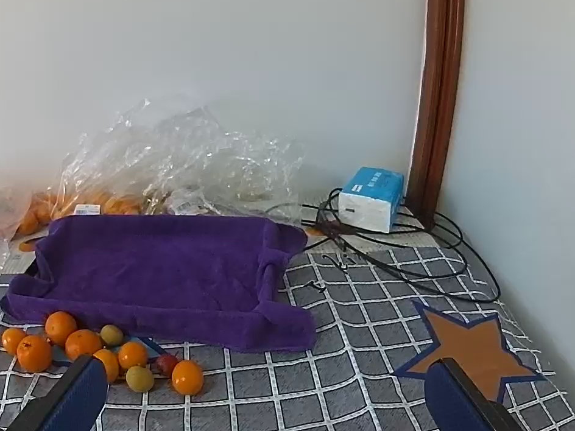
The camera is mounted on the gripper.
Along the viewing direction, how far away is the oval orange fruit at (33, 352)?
13.0 in.

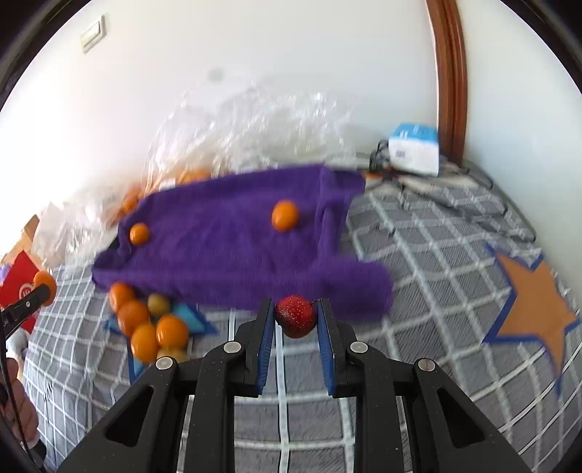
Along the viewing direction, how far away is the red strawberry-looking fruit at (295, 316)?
4.2 in.

